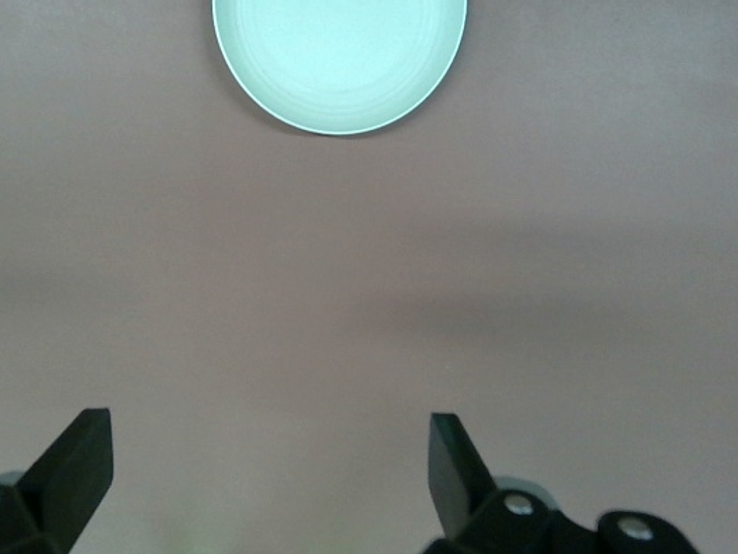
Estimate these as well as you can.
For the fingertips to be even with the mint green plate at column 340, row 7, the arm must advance 14.3 inches.
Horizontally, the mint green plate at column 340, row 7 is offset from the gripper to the right.
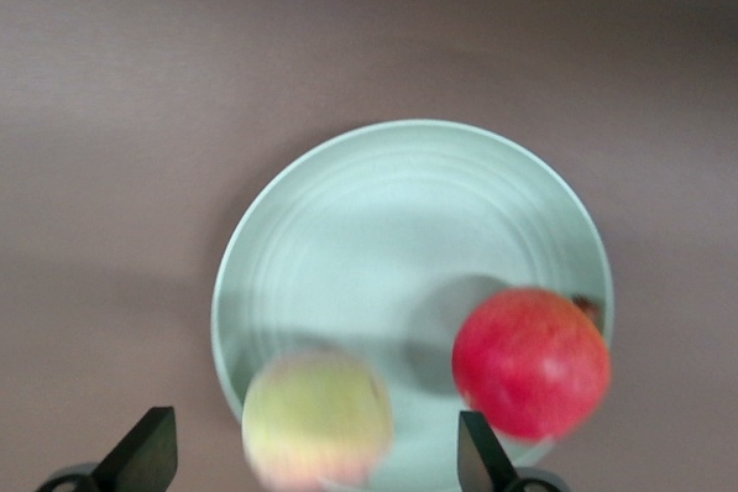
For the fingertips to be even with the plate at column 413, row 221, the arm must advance 5.1 inches.
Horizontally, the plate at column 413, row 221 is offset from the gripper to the right.
